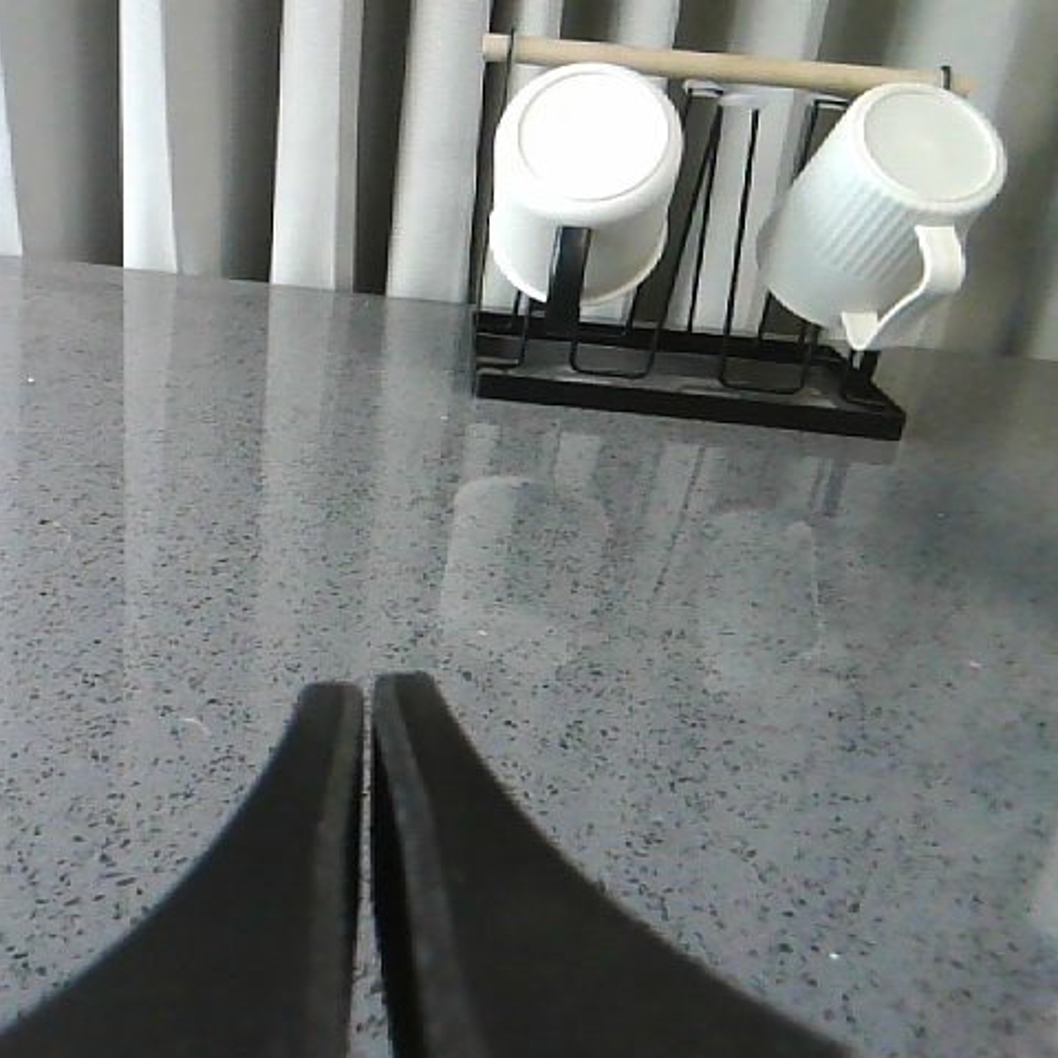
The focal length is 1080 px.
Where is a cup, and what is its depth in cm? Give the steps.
Position in the image: (860, 247)
Opposite edges: (813, 159), (964, 266)
Span in the image = √((964 − 813)² + (266 − 159)²) = 185 px
True span ≈ 8.8 cm
Distance from the camera = focal length × true span / span in the image = 1080 × 8.8 / 185 = 51.4 cm
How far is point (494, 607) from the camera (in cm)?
37.1
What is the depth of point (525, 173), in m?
0.508
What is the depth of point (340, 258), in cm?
76.6
